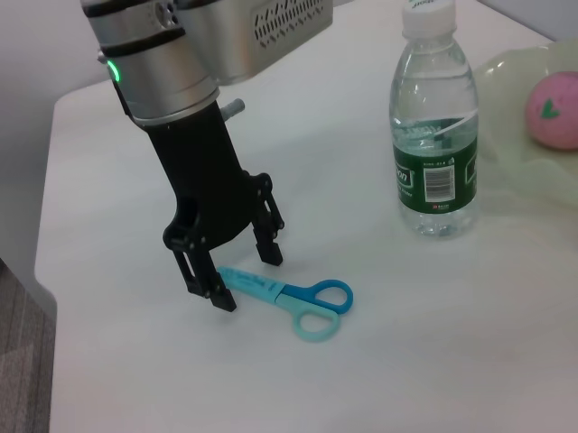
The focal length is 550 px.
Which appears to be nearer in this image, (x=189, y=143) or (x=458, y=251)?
(x=189, y=143)

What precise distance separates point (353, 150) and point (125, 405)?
317 millimetres

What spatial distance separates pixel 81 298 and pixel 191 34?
10.59 inches

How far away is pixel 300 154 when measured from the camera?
0.566 meters

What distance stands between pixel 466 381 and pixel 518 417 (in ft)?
0.115

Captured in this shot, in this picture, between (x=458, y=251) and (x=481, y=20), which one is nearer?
(x=458, y=251)

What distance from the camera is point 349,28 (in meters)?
0.787

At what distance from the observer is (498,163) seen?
18.74 inches

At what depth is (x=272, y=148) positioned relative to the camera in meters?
0.588

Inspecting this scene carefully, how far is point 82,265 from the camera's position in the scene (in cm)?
50.1

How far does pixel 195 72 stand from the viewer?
313 mm

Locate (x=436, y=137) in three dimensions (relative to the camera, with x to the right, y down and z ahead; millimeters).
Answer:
(95, -54, 369)

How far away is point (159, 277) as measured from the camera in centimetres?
46.7

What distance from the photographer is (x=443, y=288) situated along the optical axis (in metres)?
0.396

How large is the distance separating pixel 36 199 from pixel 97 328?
54.7 cm

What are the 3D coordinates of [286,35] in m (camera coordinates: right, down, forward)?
(-0.005, -0.106, 0.320)

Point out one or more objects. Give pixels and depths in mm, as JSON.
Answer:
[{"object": "bottle", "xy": [435, 135], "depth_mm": 369}, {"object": "peach", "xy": [553, 110], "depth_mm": 451}]

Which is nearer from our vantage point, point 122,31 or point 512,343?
point 122,31
